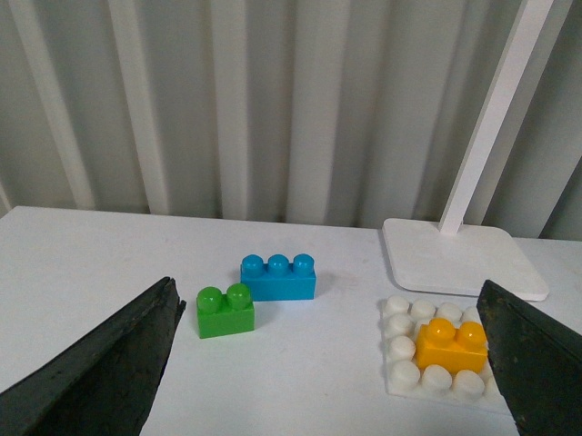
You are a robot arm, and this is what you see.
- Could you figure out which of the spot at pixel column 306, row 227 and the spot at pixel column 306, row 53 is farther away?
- It's the spot at pixel column 306, row 227.
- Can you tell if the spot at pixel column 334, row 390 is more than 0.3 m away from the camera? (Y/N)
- Y.
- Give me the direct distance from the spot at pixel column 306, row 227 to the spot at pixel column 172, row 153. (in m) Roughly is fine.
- approx 0.27 m
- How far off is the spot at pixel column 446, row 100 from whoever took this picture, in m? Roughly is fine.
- About 0.59 m from the camera.
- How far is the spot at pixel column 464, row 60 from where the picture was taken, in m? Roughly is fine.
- Roughly 0.56 m.
